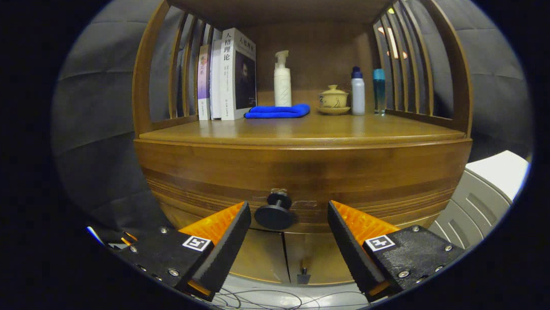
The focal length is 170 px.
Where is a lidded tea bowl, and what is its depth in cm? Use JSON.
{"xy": [333, 100], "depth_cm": 38.5}
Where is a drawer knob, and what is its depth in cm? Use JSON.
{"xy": [275, 214], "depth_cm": 14.2}
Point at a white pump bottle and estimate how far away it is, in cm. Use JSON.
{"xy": [281, 79], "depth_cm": 40.6}
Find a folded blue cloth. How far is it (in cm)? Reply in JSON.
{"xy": [278, 111], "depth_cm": 37.3}
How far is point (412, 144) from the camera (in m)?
0.153
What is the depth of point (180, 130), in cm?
25.4
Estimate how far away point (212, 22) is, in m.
0.376
